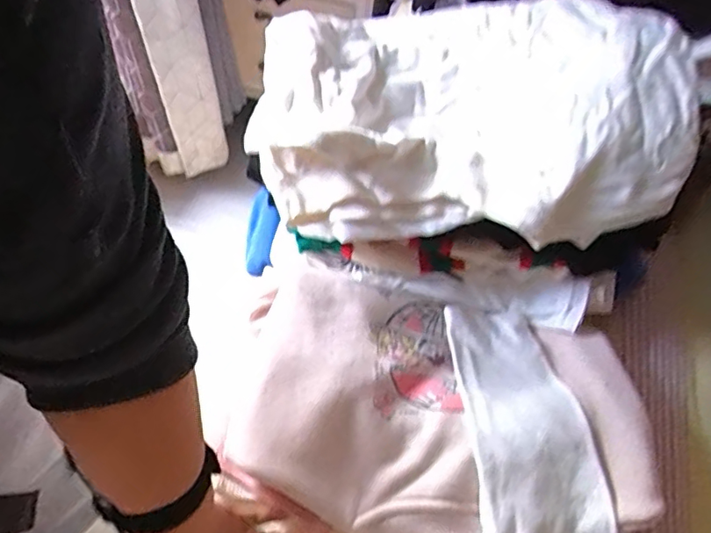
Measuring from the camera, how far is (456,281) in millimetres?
620

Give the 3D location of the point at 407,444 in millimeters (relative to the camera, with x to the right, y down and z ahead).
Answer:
(46, 157, 490)

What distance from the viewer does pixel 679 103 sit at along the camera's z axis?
502 mm

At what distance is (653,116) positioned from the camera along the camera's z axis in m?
0.50

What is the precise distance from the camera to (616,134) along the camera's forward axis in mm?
502

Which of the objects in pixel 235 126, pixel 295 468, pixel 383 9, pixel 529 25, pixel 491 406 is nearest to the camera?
pixel 295 468

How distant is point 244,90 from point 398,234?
3.560ft

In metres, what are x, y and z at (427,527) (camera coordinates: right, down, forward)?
(0.060, 0.220, 0.471)

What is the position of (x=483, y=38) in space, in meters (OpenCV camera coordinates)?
(0.136, -0.243, 0.586)

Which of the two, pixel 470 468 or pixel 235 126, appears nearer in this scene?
pixel 470 468

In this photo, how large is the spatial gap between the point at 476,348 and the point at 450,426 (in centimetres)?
9.9

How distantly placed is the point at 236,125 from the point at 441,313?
3.559ft

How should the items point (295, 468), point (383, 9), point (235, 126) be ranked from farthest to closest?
1. point (235, 126)
2. point (383, 9)
3. point (295, 468)

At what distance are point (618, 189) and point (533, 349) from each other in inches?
6.94

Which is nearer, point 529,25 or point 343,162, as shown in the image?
point 343,162

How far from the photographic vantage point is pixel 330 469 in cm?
46.8

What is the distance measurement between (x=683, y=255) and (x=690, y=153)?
41.0 centimetres

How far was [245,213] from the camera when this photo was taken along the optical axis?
142.6 centimetres

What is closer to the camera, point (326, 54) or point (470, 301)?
point (326, 54)

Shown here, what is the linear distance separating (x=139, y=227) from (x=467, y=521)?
376 mm

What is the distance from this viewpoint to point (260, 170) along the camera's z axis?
54.6 cm

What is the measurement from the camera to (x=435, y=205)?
20.28 inches

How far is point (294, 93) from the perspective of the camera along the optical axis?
20.73 inches
